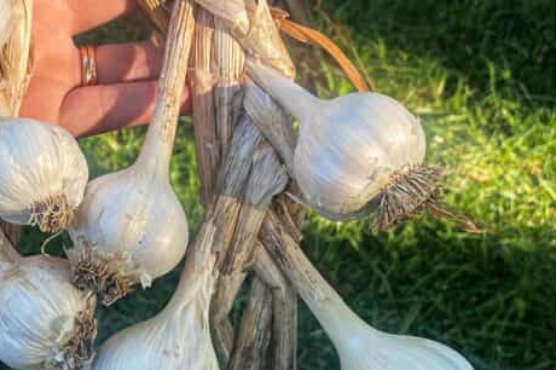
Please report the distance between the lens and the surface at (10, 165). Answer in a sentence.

The surface at (10, 165) is at a depth of 45.3 centimetres.

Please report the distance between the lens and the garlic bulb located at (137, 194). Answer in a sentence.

The garlic bulb located at (137, 194) is at a depth of 46.8 centimetres.

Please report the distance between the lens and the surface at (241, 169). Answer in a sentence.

The surface at (241, 169) is at a depth of 49.3 centimetres.

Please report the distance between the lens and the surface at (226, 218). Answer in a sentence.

The surface at (226, 218) is at a depth of 48.9 centimetres.

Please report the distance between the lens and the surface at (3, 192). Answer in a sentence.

The surface at (3, 192) is at a depth of 45.6 centimetres.

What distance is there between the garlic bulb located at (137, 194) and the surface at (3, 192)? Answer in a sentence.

The garlic bulb located at (137, 194) and the surface at (3, 192) are 4.3 centimetres apart.

